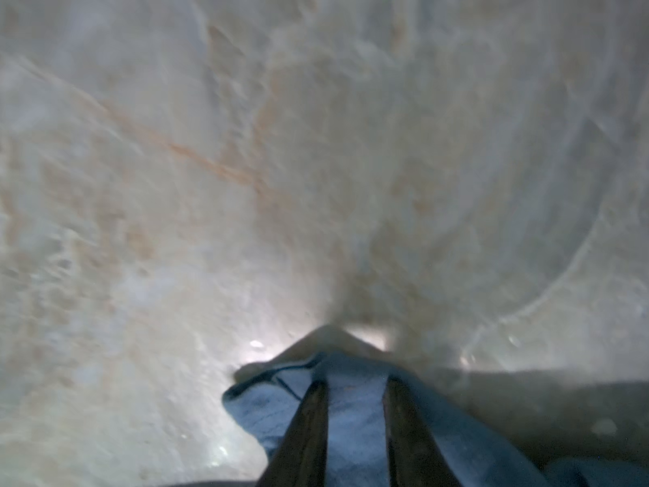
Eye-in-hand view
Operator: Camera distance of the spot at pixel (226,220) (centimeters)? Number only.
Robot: 9.0
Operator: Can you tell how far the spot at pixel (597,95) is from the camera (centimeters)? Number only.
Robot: 6.6
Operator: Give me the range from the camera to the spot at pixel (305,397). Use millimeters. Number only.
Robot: 87
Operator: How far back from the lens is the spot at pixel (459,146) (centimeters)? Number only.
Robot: 7.4
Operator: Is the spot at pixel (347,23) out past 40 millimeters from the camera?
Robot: yes
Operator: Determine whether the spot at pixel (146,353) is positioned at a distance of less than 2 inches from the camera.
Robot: no
